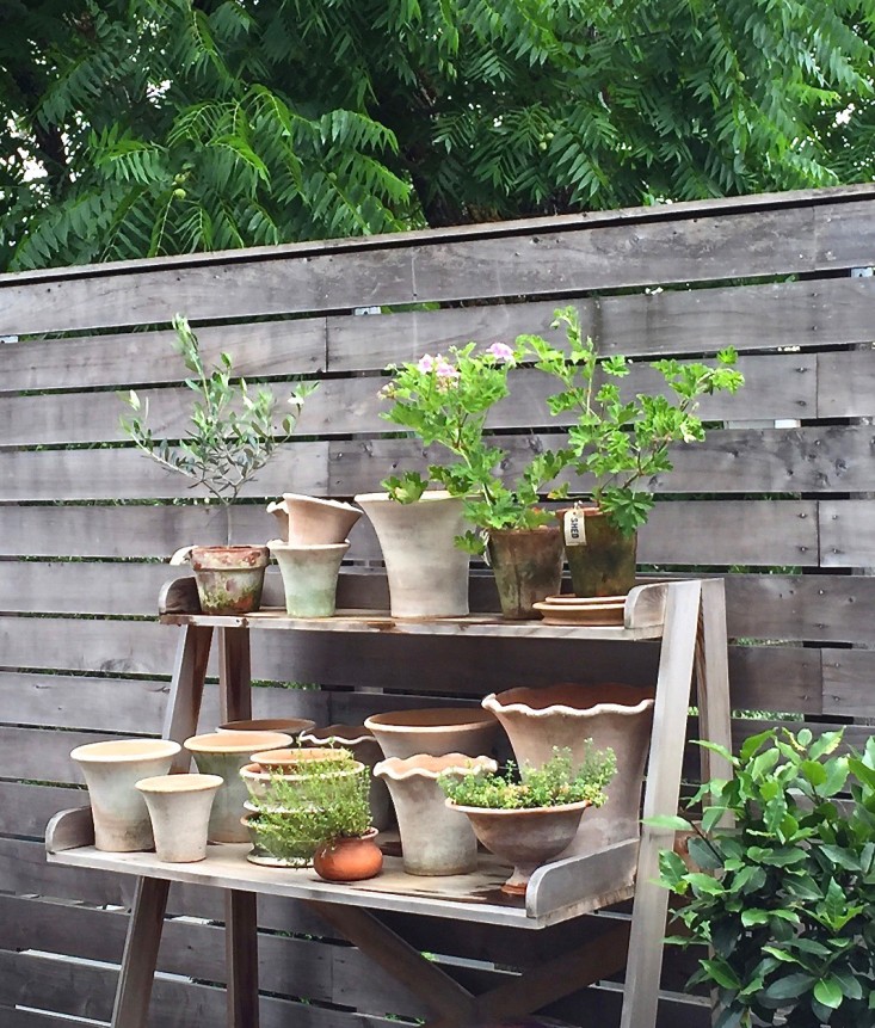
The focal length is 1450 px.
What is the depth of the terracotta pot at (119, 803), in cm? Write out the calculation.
Edges: (128, 739), (128, 853)
Actual size ≈ 22.2 cm
Size in the image = 853 - 739 = 114 px
Depth = focal length · actual size / size in the image = 1450 · 22.2 / 114 = 282.4 cm
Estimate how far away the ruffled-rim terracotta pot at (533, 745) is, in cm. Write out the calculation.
Edges: (565, 683), (565, 857)
Actual size ≈ 30.3 cm
Size in the image = 857 - 683 = 174 px
Depth = focal length · actual size / size in the image = 1450 · 30.3 / 174 = 252.5 cm
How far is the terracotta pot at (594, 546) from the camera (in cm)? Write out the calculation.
Edges: (592, 507), (592, 597)
Actual size ≈ 15.9 cm
Size in the image = 597 - 507 = 90 px
Depth = focal length · actual size / size in the image = 1450 · 15.9 / 90 = 256.2 cm
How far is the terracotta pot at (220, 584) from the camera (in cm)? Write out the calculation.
Edges: (170, 562), (269, 562)
Actual size ≈ 20.1 cm
Size in the image = 269 - 170 = 99 px
Depth = focal length · actual size / size in the image = 1450 · 20.1 / 99 = 294.4 cm
